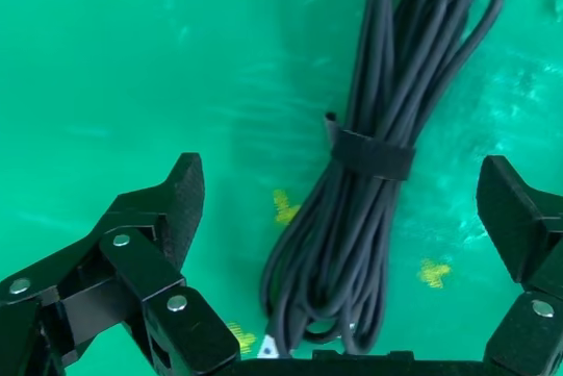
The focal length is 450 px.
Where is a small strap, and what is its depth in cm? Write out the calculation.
Location: (374, 155)
Endpoints: (329, 137), (409, 171)
Span in pixels = sqrt((409 - 329)**2 + (171 - 137)**2) = 87 px
True span ~ 2.9 cm
Depth = focal length * true span / span in pixels = 450 * 2.9 / 87 = 15.0 cm
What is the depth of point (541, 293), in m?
0.088
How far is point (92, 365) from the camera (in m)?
0.196
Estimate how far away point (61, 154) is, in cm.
17.8
